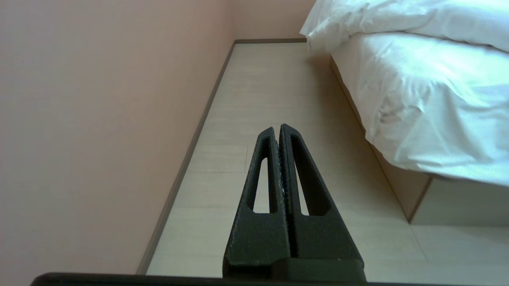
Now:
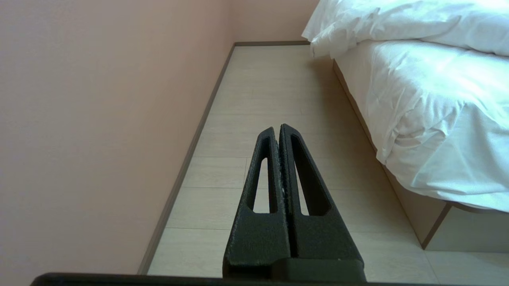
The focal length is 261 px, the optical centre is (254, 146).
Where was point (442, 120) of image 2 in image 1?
[418, 98]
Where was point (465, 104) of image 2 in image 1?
[437, 84]
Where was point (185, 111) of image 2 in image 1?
[190, 101]
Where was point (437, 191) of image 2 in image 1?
[417, 164]
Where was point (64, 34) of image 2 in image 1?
[92, 23]
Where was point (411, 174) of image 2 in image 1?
[394, 149]
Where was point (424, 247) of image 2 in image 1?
[409, 221]
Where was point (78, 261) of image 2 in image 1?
[102, 221]
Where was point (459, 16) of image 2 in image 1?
[436, 9]
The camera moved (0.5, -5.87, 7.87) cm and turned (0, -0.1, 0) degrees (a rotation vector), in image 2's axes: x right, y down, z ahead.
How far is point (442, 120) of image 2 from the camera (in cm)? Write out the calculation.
Same point in image 1: (418, 98)
Lens distortion: small
Corrected for the turn = (418, 98) rotated by (0, 0.1, 0) degrees = (419, 98)
Parallax in x = 419 - 442 = -23 px
Pixels from centre = 419 - 254 = 165 px
Depth = (focal length · move right - pixels from centre · move ahead) / parallax = (261 · 0.5 - 165 · 7.87) / (-23) = (130.5 - 1298.55) / (-23) = -1168.05 / (-23) = 50.8 cm
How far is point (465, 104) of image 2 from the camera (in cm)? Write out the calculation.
Same point in image 1: (437, 84)
Lens distortion: small
Corrected for the turn = (437, 84) rotated by (0, 0.1, 0) degrees = (438, 84)
Parallax in x = 438 - 465 = -27 px
Pixels from centre = 438 - 254 = 184 px
Depth = (focal length · move right - pixels from centre · move ahead) / parallax = (261 · 0.5 - 184 · 7.87) / (-27) = (130.5 - 1448.08) / (-27) = -1317.58 / (-27) = 48.8 cm
